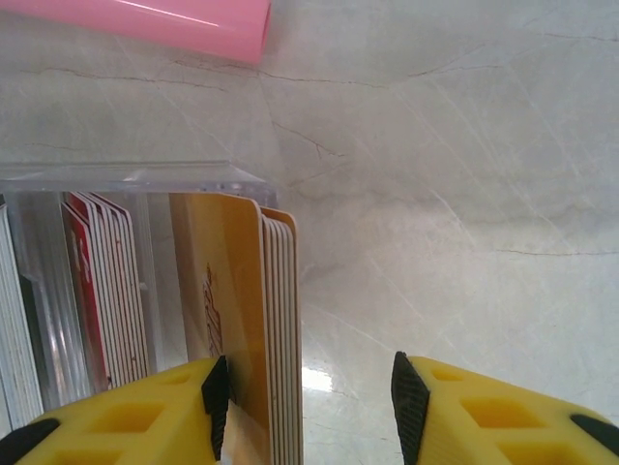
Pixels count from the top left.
1. The point at column 97, row 429 and the orange cards at column 218, row 282: which of them is farther from the lens?
The orange cards at column 218, row 282, by depth.
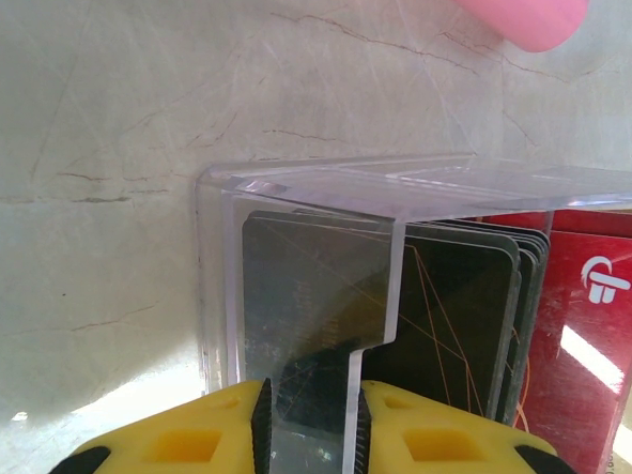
2. The point at column 440, row 446 and the red card at column 597, row 329: which of them is farther from the lens?
The red card at column 597, row 329, by depth.
